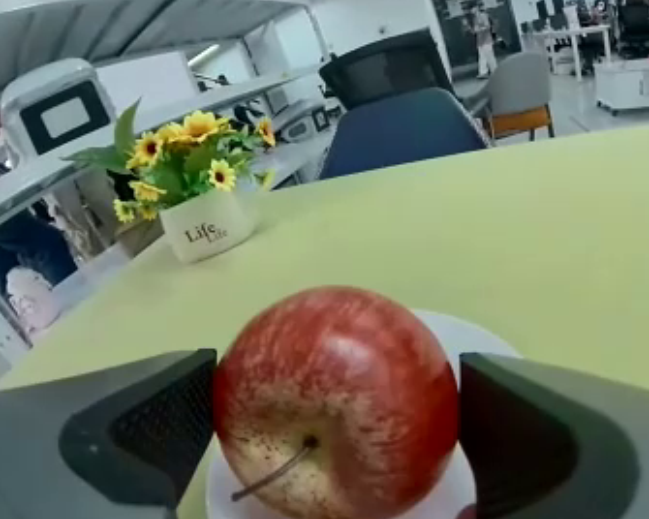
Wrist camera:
Out of the spot at pixel [336, 248] and the spot at pixel [126, 272], closest to the camera is the spot at pixel [336, 248].
Comparing the spot at pixel [223, 266] with the spot at pixel [99, 62], the nearer to the camera is the spot at pixel [223, 266].
Between the spot at pixel [212, 14] and the spot at pixel [547, 264], the one closer to the camera is the spot at pixel [547, 264].
The camera sees the spot at pixel [415, 405] at a depth of 6.9 centimeters.
